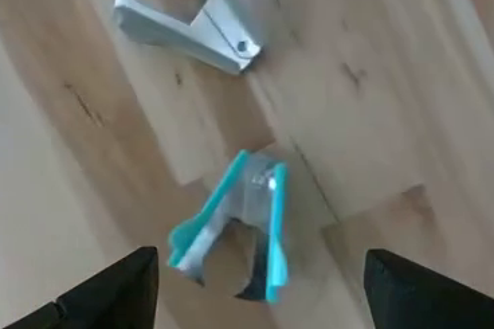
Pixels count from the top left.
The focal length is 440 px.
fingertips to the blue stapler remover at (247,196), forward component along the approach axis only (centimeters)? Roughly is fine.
6cm
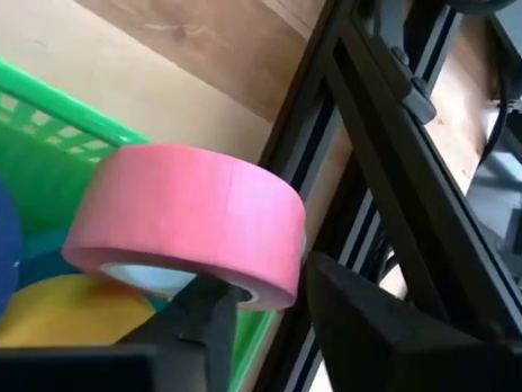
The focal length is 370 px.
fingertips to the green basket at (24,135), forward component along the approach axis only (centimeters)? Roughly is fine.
2cm
